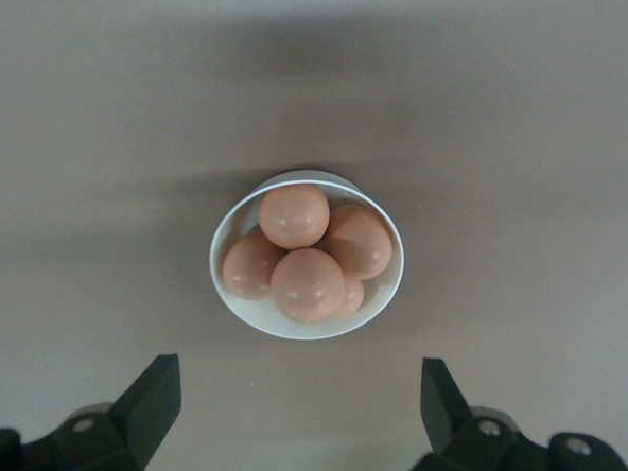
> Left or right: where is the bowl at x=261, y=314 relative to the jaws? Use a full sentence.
In this image, the bowl at x=261, y=314 sits on the gripper's left.
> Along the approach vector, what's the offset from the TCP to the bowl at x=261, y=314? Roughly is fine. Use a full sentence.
The bowl at x=261, y=314 lies ahead of the gripper tips, along the gripper axis, by 0.11 meters.
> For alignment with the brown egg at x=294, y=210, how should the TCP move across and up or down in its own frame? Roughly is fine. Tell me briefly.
You'd move 0.01 meters to the left and 0.06 meters up.
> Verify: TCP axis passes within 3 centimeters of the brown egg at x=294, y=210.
no
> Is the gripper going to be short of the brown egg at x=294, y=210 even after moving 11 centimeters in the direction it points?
no
